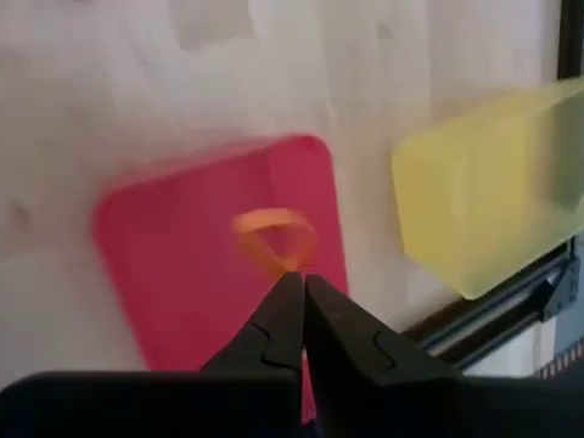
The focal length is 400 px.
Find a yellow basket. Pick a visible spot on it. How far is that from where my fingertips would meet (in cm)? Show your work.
Where the fingertips would meet: pixel (306, 288), depth ≈ 10.9 cm
Yellow basket: pixel (501, 175), depth ≈ 37.2 cm
Forward = object depth - fingertip depth = 37.2 - 10.9 = 26.3 cm
Right of the fingertips ≈ 21.1 cm
Down from the fingertips ≈ -6.1 cm
Distance = √(forward² + right² + down²) = √(26.3² + 21.1² + (-6.1)²) = 34.3 cm
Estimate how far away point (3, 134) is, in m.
0.20
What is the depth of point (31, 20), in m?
0.20
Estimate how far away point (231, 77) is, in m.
0.24
